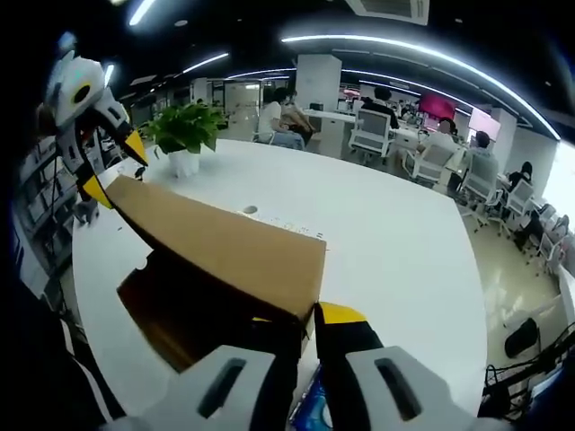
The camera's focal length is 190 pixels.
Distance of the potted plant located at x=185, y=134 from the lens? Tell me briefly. The depth of the potted plant located at x=185, y=134 is 56.1 cm.
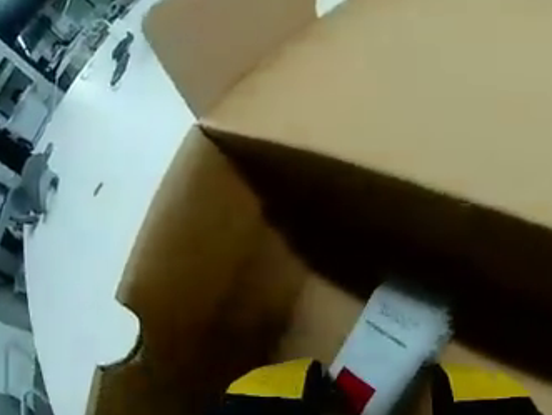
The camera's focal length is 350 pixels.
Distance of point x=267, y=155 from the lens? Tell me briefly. The depth of point x=267, y=155 is 11.0 cm.
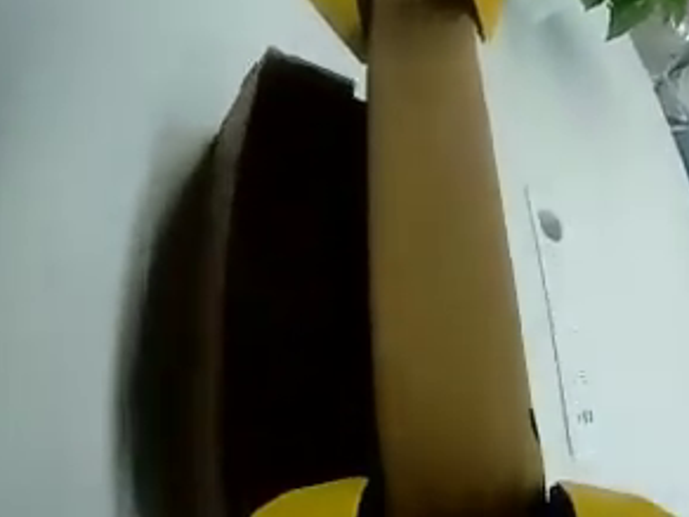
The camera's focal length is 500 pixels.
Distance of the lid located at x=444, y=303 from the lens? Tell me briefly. The depth of the lid located at x=444, y=303 is 13.4 cm.
